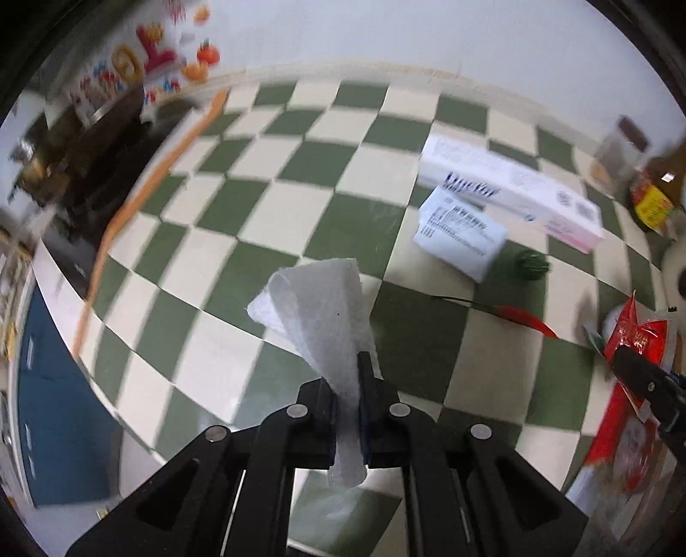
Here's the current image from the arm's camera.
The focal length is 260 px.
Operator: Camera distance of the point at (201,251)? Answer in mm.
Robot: I'd estimate 247 mm.
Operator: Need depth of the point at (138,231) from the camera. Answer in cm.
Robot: Approximately 27.7 cm.
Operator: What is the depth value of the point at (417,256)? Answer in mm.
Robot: It's roughly 215 mm from the lens.
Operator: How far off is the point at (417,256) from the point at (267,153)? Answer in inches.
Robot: Somewhere around 8.9 in.
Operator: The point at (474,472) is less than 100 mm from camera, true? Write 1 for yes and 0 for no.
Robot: 1
